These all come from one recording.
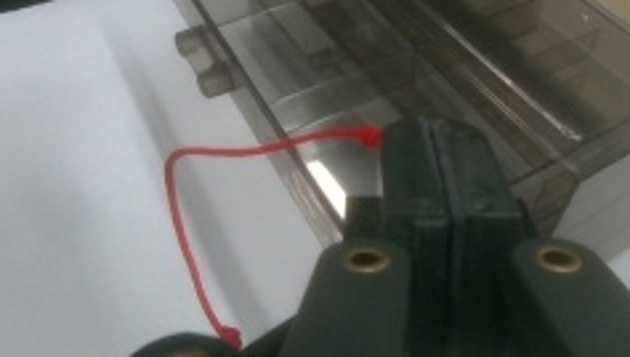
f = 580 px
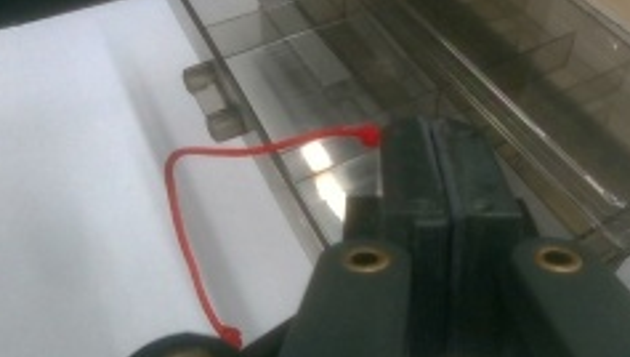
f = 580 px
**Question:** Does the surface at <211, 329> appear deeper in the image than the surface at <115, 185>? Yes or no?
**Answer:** no

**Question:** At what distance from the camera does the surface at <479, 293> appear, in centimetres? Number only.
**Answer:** 8.0

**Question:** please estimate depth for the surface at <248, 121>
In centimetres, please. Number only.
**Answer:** 18.7

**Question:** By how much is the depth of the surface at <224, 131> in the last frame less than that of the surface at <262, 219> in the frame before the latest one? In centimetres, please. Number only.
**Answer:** 7.9

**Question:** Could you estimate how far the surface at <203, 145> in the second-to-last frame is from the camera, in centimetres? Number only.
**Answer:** 30.3

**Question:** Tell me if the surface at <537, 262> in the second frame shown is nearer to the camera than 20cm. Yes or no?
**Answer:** yes

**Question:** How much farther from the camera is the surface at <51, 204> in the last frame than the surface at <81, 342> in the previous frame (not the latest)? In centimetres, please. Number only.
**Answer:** 3.9

